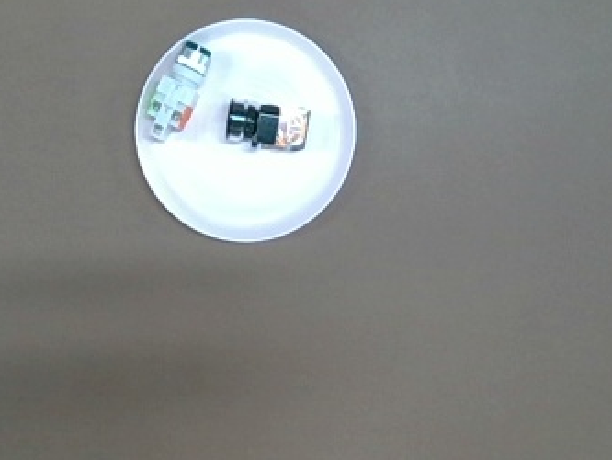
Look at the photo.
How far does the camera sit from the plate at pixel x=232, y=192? Close to 61.3 centimeters.
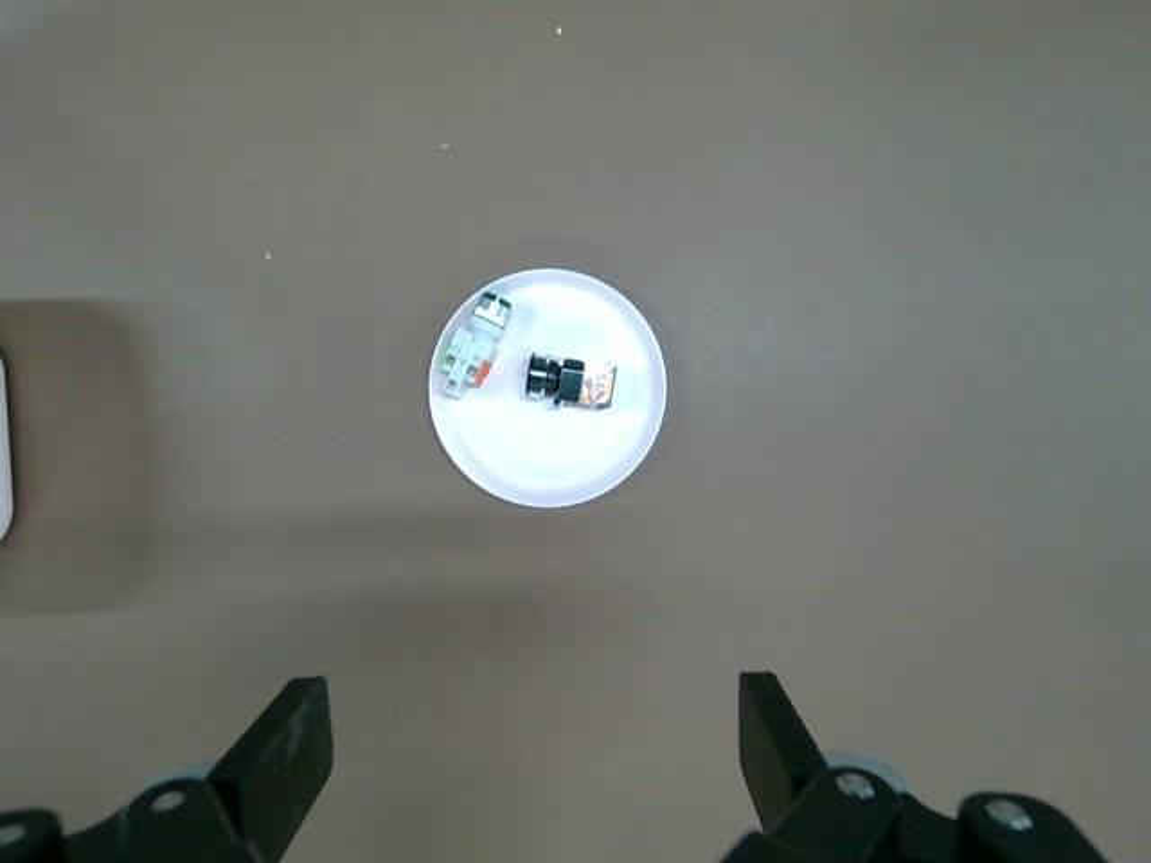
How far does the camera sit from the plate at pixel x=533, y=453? Close to 55.3 centimeters.
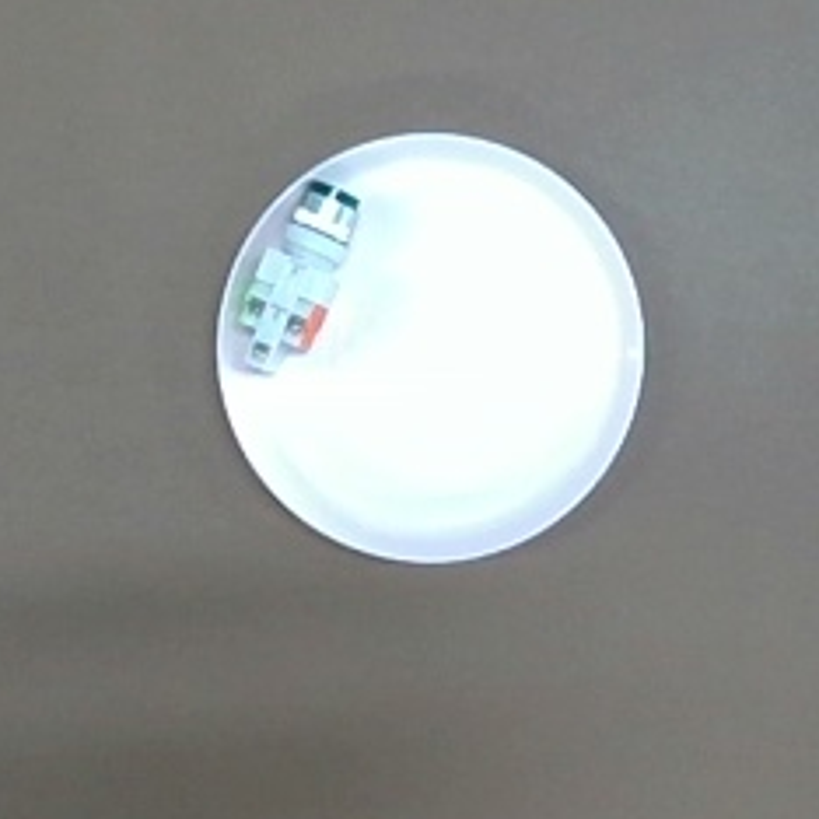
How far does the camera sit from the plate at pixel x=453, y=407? Close to 59.9 centimeters.
